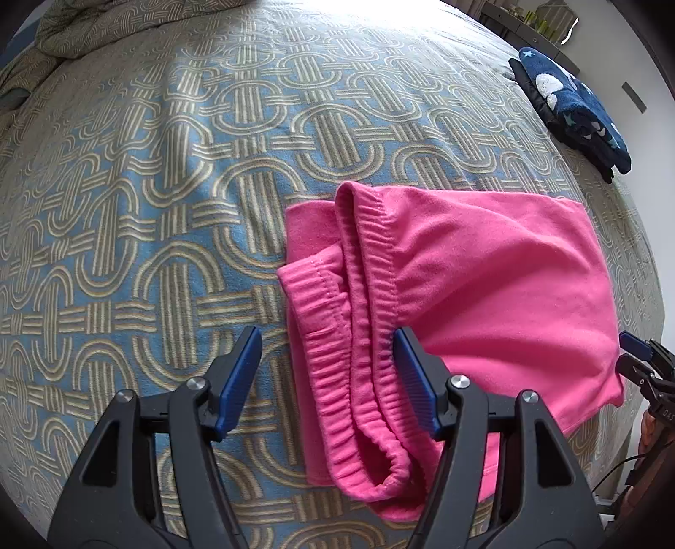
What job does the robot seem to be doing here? Folding clothes
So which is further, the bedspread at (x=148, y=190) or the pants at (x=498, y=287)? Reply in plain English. The bedspread is more distant.
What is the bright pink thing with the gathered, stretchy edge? It is a folded piece of clothing with an elastic band.
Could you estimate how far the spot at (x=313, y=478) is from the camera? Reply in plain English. Its depth is about 10.1 cm.
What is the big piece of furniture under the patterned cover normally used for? Sleeping or resting
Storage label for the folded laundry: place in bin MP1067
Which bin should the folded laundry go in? Bin MP1067
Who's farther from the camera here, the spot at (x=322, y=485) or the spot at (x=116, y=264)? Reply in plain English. The spot at (x=116, y=264) is the farther one.
